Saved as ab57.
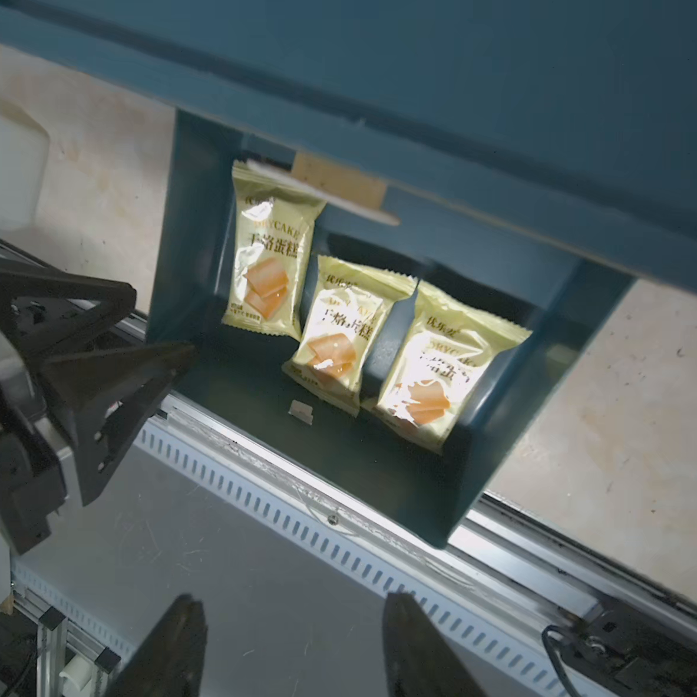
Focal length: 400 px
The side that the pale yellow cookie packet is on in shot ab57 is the right.
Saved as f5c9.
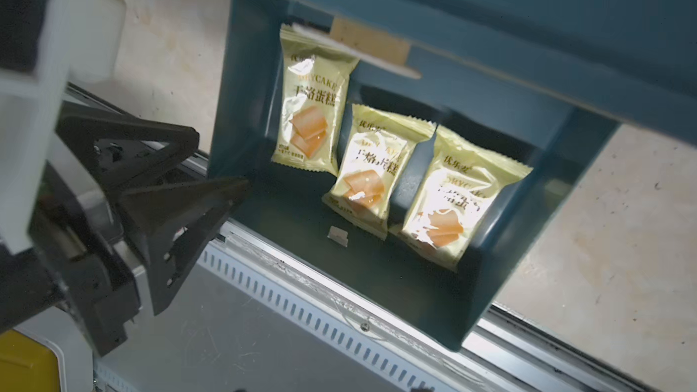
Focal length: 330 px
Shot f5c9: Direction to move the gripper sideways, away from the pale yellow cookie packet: left.
